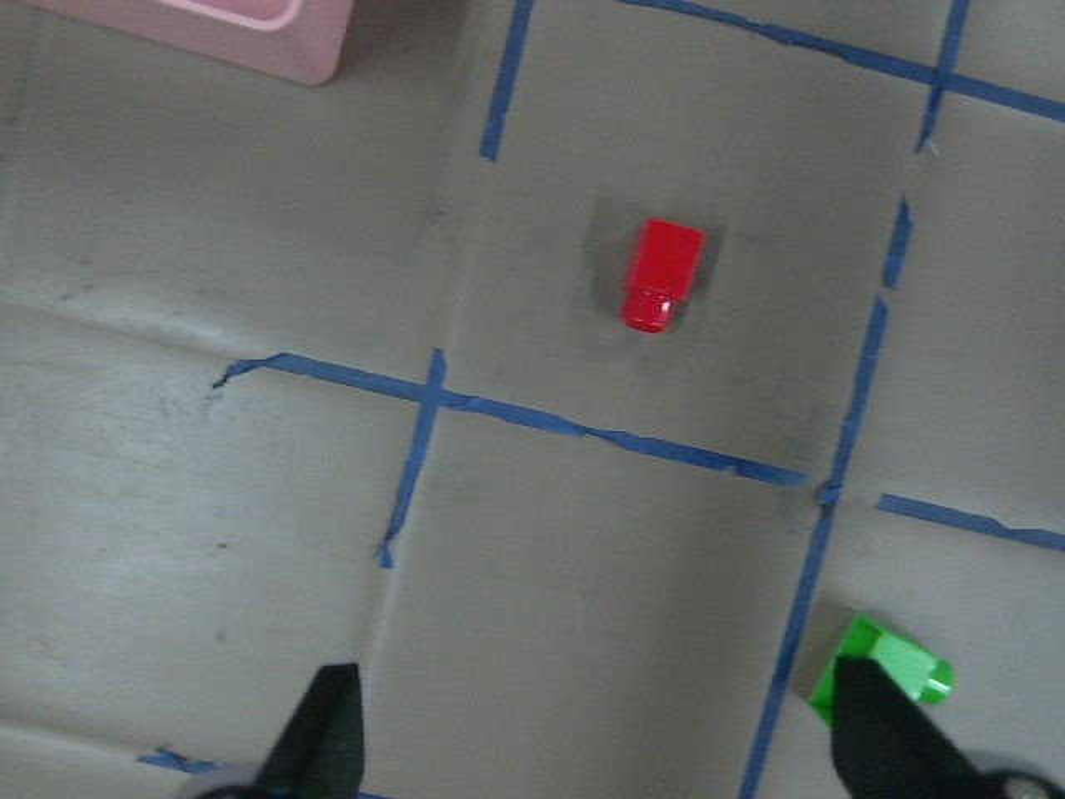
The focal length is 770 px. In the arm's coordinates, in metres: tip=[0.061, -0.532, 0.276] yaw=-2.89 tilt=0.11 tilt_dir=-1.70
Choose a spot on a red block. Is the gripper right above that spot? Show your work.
Red block: pixel (671, 248)
Spot straight below the gripper: (538, 498)
Offset right in the picture ≈ 0.071 m
Offset up in the picture ≈ 0.135 m
Picture right, in the arm's axes = (cos(yaw), sin(yaw)) = (cos(-2.89), sin(-2.89)) = (-0.969, -0.249)
Picture up, in the arm's axes = (-sin(yaw), cos(yaw)) = (0.249, -0.969)
Move = offset right × picture right + offset up × picture up = 0.071 × (-0.969, -0.249) + 0.135 × (0.249, -0.969) = (-0.035, -0.148) m
Goal = tip + move = (0.061, -0.532) + (-0.035, -0.148) = (0.026, -0.680) m
Distance to move = √((-0.035)² + (-0.148)²) = 0.152 m
Lined up (within 0.02 m)? 0.152 ≥ 0.02, so no
